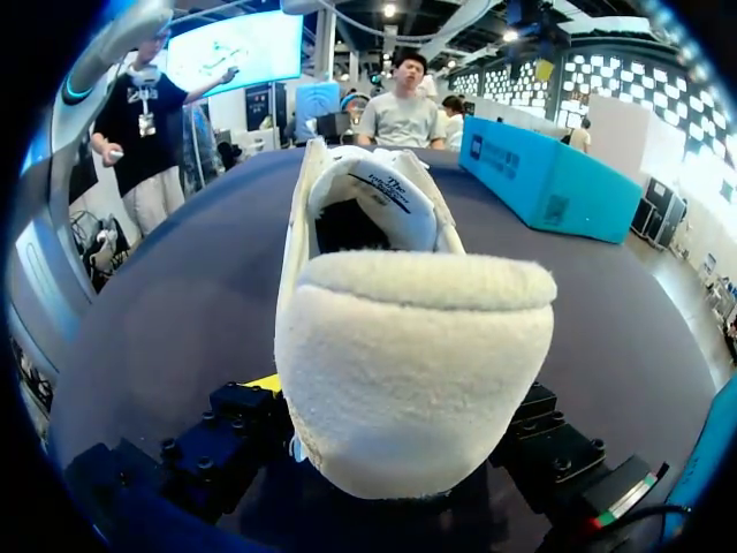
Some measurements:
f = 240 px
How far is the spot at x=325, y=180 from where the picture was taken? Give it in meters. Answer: About 0.091 m from the camera.
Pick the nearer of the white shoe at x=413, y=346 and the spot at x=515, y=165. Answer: The white shoe at x=413, y=346 is nearer.
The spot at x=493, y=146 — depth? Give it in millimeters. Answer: Its depth is about 381 mm.
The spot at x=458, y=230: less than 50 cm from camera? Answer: Yes
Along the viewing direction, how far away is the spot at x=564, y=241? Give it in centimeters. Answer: Maybe 29.4 cm.
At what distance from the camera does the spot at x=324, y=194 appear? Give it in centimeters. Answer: Close to 9.5 cm.
